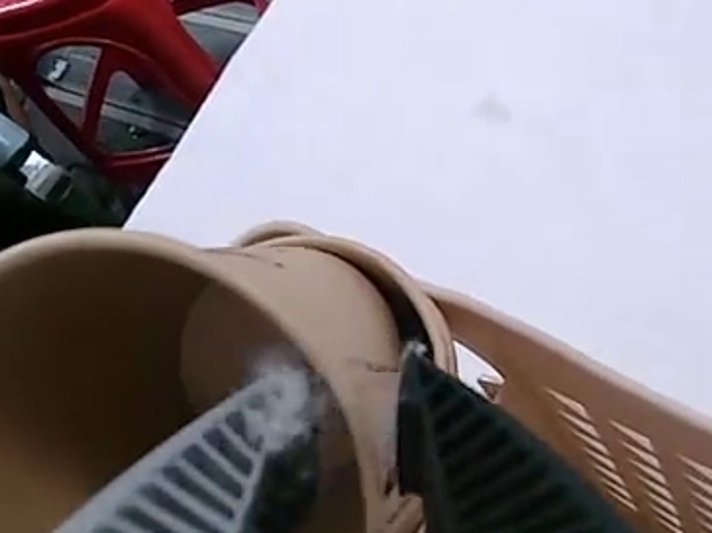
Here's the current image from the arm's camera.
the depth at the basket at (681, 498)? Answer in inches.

Approx. 9.0 inches

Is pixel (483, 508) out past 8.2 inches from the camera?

No

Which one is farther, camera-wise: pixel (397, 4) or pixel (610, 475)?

Pixel (397, 4)

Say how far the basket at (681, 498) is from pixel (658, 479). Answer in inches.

Approx. 0.4 inches

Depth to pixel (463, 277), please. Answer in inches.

Approx. 13.3 inches

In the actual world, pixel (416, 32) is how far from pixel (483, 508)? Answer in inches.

Approx. 12.1 inches

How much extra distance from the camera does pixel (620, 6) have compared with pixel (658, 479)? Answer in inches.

Approx. 5.3 inches

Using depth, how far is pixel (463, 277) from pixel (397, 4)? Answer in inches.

Approx. 5.3 inches

